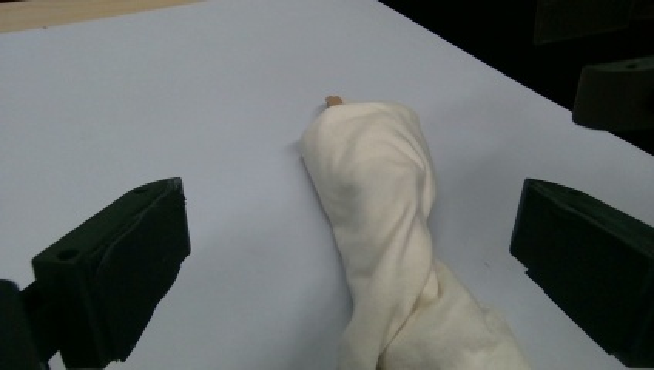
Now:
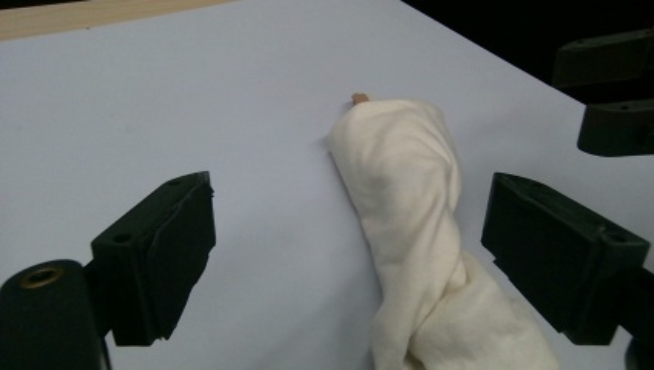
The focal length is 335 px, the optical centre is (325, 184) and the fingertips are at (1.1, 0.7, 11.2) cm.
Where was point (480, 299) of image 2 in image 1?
[452, 313]
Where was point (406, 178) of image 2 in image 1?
[377, 185]
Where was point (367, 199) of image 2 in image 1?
[338, 207]
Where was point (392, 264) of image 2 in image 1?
[362, 276]
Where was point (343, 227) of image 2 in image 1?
[314, 237]
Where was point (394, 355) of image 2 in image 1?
out of view
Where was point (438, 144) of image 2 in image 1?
[411, 148]
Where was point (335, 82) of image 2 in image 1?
[309, 83]
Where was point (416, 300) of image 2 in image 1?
[385, 316]
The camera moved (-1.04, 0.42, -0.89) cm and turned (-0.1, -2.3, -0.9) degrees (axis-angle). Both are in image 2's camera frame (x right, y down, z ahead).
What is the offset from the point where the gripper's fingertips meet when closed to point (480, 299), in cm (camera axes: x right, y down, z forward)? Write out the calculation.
Match in image 1: (452, 313)
Lens distortion: small
Without the rotation = (452, 313) rotated by (0.1, 2.3, 0.9) degrees = (465, 317)
Disparity in y = 317 - 299 = 18 px
Pixels from centre = 317 - 184 = 133 px
Depth = (focal length × move down - pixels from centre × move ahead) / disparity = (335 × 0.42 - 133 × (-0.89)) / 18 = (140.7 - (-118.37)) / 18 = 259.07 / 18 = 14.4 cm
Right of the camera = (x - centre x) × depth / focal length = (480 - 325) × 14.4 / 335 = 6.7 cm
Down from the camera = (y - centre y) × depth / focal length = (299 - 184) × 14.4 / 335 = 4.9 cm
Offset = (right, down, depth) - fingertips = (6.7, 4.9, 14.4) - (1.1, 0.7, 11.2) = (5.6, 4.2, 3.2) cm
If I closed now, would that point be between the fingertips? no
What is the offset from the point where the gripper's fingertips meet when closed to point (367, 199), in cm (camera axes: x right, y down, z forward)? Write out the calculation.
Match in image 1: (338, 207)
Lens distortion: small
Without the rotation = (338, 207) rotated by (0.1, 2.3, 0.9) degrees = (351, 207)
Disparity in x = 351 - 367 = -16 px
Pixels from centre = 351 - 325 = 26 px
Depth = (focal length × move right - pixels from centre × move ahead) / disparity = (335 × (-1.04) - 26 × (-0.89)) / (-16) = (-348.4 - (-23.14)) / (-16) = -325.26 / (-16) = 20.3 cm
Right of the camera = (x - centre x) × depth / focal length = (367 - 325) × 20.3 / 335 = 2.5 cm
Down from the camera = (y - centre y) × depth / focal length = (199 - 184) × 20.3 / 335 = 0.9 cm
Offset = (right, down, depth) - fingertips = (2.5, 0.9, 20.3) - (1.1, 0.7, 11.2) = (1.4, 0.2, 9.1) cm
If I closed now, would that point be between the fingertips? no
